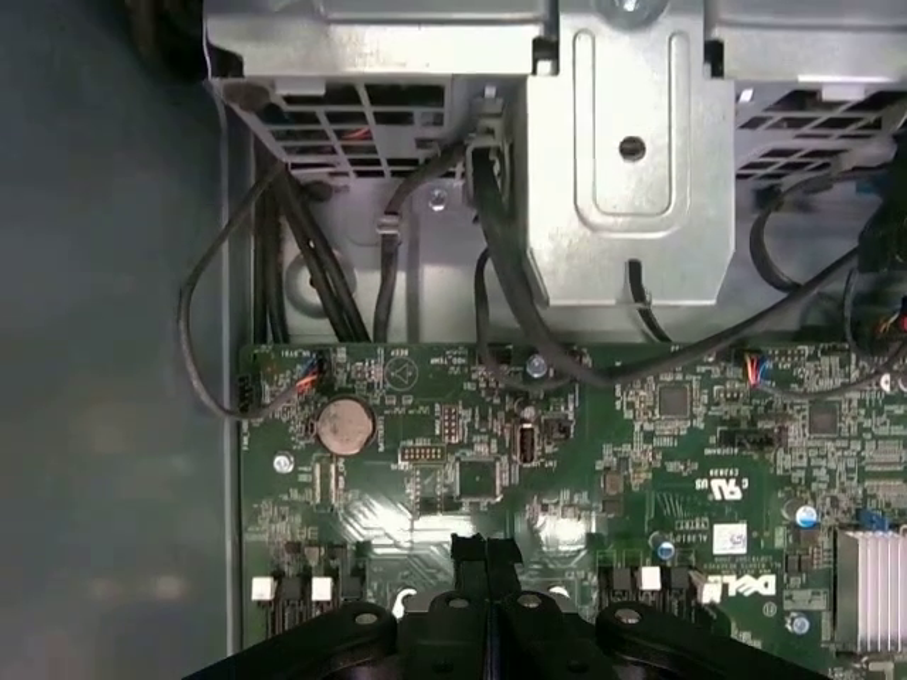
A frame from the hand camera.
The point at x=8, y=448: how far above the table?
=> 2.5 centimetres
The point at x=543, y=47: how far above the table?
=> 0.0 centimetres
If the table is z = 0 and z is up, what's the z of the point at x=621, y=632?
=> 2.3 centimetres
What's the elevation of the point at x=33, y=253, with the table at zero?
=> 1.9 centimetres
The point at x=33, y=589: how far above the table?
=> 1.8 centimetres
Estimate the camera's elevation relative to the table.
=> 12.7 centimetres
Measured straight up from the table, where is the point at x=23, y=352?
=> 2.1 centimetres
